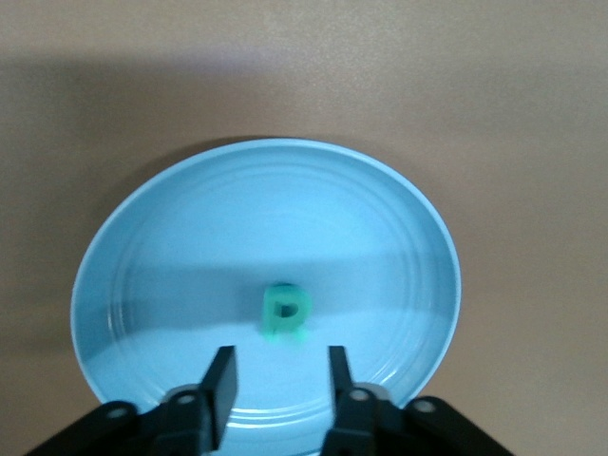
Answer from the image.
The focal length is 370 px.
Operator: What's the camera depth reading for the blue plate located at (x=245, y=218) in cm? Number only.
Robot: 18.3
Operator: By how much, and which way, is the blue plate off to the side of the gripper in cm? Number only. Count left as positive.
Robot: 1.9
